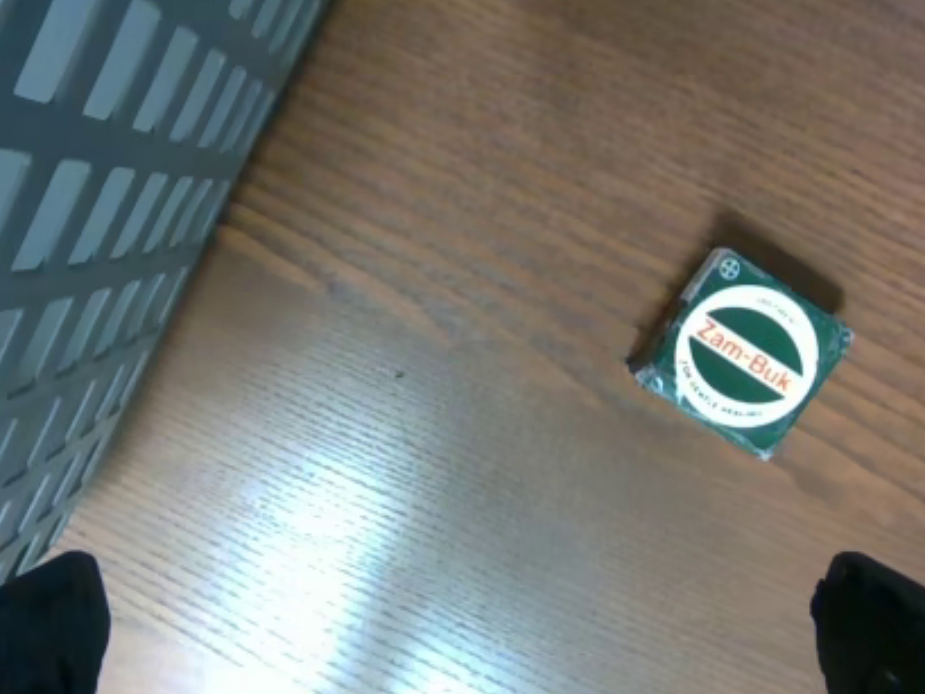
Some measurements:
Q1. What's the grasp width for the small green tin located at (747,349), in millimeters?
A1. Roughly 64 mm.

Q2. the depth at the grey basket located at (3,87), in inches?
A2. It's 4.8 in away.

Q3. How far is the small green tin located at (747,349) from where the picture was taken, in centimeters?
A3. The small green tin located at (747,349) sits about 28.8 cm away.

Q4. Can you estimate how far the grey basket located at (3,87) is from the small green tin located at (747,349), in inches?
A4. Best guess: 10.1 in.

